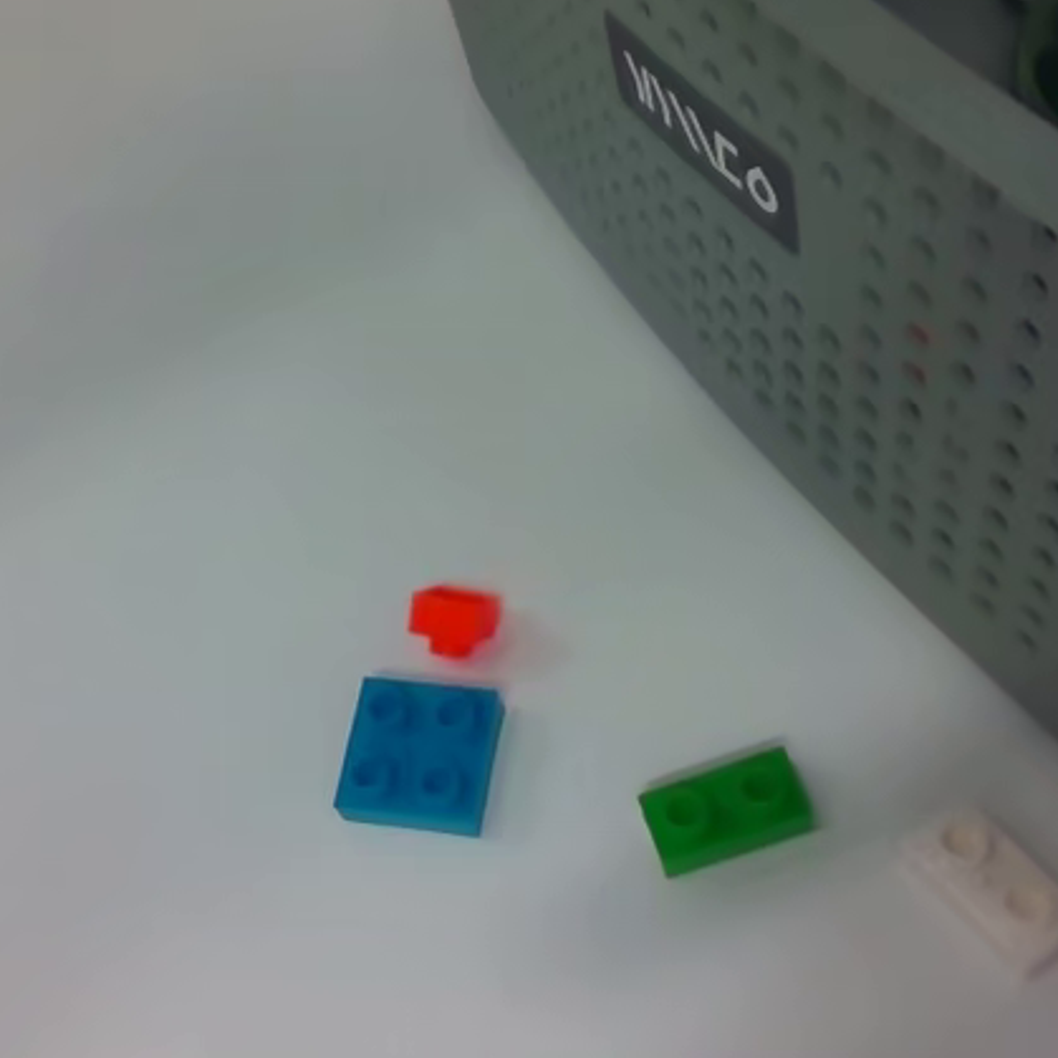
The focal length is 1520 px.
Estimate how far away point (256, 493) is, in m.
0.383
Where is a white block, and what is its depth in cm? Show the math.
Location: (965, 859)
Edge pixels: (966, 920), (1026, 855)
Size in pixels = √((1026 − 966)² + (920 − 855)²) = 88 px
Physical size ≈ 1.6 cm
Distance = focal length × physical size ÷ size in pixels = 1520 × 1.6 ÷ 88 = 27.6 cm
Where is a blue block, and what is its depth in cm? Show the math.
Location: (422, 746)
Edge pixels: (348, 741), (490, 768)
Size in pixels = √((490 − 348)² + (768 − 741)²) = 145 px
Physical size ≈ 3.1 cm
Distance = focal length × physical size ÷ size in pixels = 1520 × 3.1 ÷ 145 = 32.5 cm
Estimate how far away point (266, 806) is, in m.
0.340
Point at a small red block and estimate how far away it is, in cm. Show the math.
Location: (455, 619)
Edge pixels: (410, 616), (495, 628)
Size in pixels = √((495 − 410)² + (628 − 616)²) = 86 px
Physical size ≈ 1.9 cm
Distance = focal length × physical size ÷ size in pixels = 1520 × 1.9 ÷ 86 = 33.6 cm
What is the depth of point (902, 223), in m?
0.223
